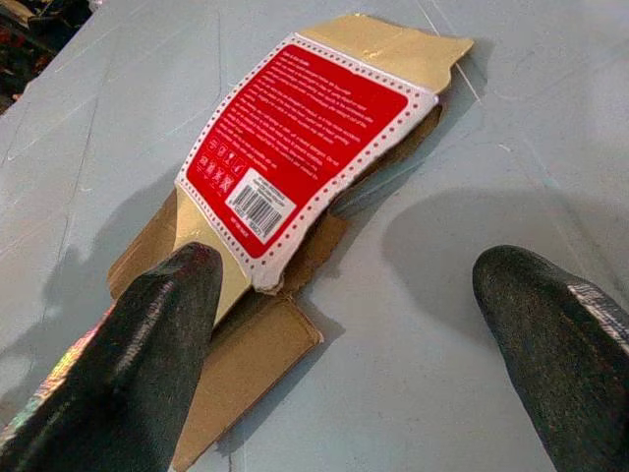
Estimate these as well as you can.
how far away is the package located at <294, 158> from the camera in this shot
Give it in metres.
0.146 metres
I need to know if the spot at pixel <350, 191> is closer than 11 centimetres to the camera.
No
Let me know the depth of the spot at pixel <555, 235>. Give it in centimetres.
10.5 centimetres
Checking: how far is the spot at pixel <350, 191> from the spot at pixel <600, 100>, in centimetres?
7.9 centimetres
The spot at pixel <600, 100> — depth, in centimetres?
11.7 centimetres
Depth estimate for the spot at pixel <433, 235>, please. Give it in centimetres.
12.0 centimetres
